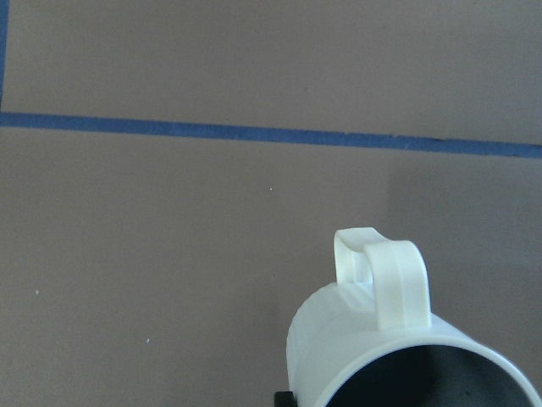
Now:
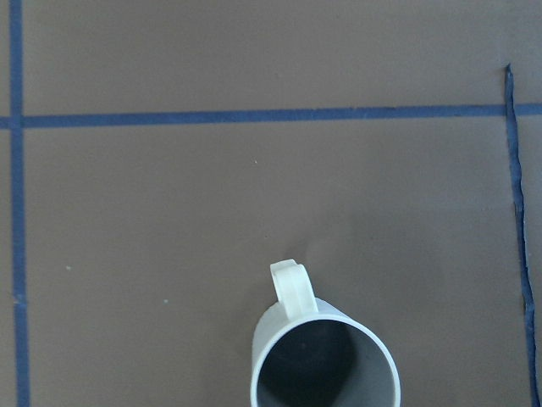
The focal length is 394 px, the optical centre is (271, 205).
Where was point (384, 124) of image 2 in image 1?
[428, 158]
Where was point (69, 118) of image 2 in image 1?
[54, 118]
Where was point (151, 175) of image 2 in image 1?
[146, 196]
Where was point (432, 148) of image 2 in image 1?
[481, 192]
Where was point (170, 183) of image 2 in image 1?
[168, 207]
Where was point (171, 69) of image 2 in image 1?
[181, 70]
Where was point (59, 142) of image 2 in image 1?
[41, 146]
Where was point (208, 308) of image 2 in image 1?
[200, 357]
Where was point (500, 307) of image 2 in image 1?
[540, 385]
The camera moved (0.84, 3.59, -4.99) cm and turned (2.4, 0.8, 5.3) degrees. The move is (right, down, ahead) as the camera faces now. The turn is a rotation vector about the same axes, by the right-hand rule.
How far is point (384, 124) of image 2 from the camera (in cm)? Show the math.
In image 1: (428, 158)
Lens distortion: small
With the camera's turn undone = (428, 158) rotated by (-2.4, -0.8, -5.3) degrees = (417, 161)
Disparity in y = 161 - 124 = 37 px
Pixels from centre = 161 - 205 = -44 px
Depth = (focal length * move down - pixels from centre * move ahead) / disparity = (394 * 3.59 - (-44) * (-4.99)) / 37 = (1414.46 - 219.56) / 37 = 1194.9 / 37 = 32.3 cm
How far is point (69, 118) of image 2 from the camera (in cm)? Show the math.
In image 1: (54, 118)
Lens distortion: small
With the camera's turn undone = (54, 118) rotated by (-2.4, -0.8, -5.3) degrees = (42, 155)
Disparity in y = 155 - 118 = 37 px
Pixels from centre = 155 - 205 = -50 px
Depth = (focal length * move down - pixels from centre * move ahead) / disparity = (394 * 3.59 - (-50) * (-4.99)) / 37 = (1414.46 - 249.5) / 37 = 1164.96 / 37 = 31.5 cm
